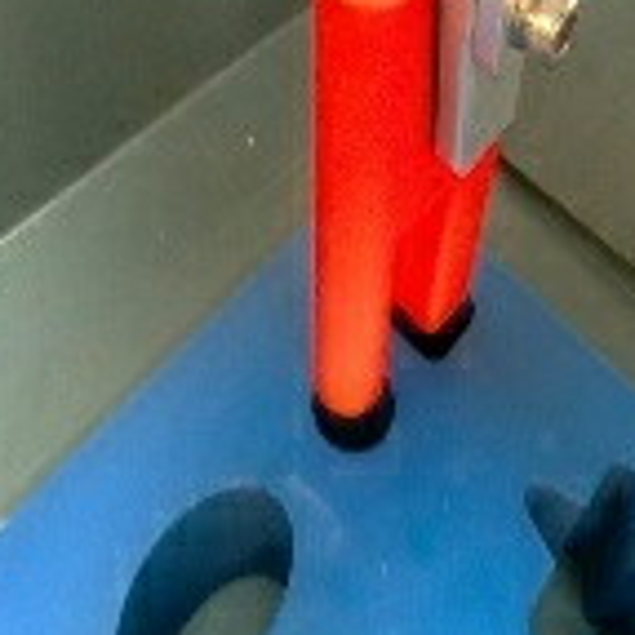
depth reading for the star located at <610, 548>: 0.195 m
depth reading for the surface at <499, 175>: 0.298 m
depth reading for the surface at <250, 628>: 0.213 m
depth reading for the surface at <308, 308>: 0.207 m
